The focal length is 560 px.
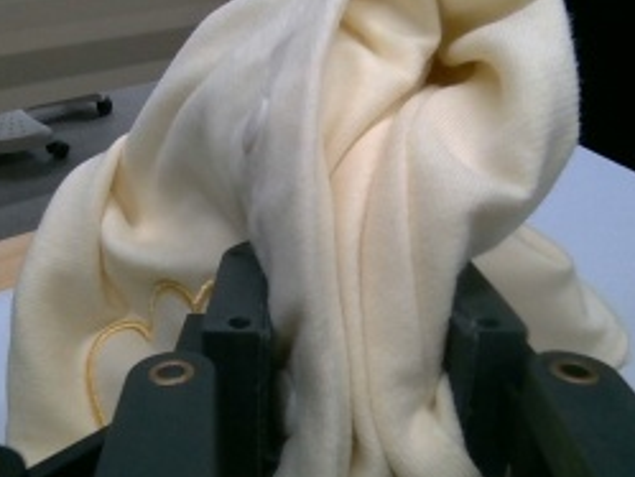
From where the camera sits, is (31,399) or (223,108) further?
(31,399)

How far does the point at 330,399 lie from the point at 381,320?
14 mm

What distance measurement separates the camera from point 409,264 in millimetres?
81

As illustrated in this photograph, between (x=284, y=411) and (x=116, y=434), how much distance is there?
0.098 feet

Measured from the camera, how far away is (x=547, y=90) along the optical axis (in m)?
0.081

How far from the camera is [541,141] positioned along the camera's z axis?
0.266 feet

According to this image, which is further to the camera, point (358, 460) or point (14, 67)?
point (14, 67)

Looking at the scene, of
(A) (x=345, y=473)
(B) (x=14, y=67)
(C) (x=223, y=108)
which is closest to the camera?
(A) (x=345, y=473)

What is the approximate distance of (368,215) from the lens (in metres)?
0.084

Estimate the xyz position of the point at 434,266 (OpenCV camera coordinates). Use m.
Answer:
(0.017, 0.004, 0.081)

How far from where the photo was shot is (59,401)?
0.132 m

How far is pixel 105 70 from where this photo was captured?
140.2cm

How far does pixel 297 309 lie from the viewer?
0.263ft

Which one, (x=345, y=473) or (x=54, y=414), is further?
(x=54, y=414)

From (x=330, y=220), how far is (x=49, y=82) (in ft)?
4.824

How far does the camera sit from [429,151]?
83 millimetres

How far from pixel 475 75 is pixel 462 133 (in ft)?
0.036

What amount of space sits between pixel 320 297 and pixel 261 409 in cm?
1.8

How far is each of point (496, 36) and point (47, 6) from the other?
1418mm

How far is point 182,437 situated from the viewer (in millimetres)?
59

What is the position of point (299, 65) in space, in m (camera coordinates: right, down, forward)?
(-0.003, -0.026, 0.084)

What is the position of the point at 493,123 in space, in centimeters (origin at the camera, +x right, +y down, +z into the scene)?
(2.6, -1.7, 8.4)

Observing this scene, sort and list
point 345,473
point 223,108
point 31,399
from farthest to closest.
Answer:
point 31,399
point 223,108
point 345,473
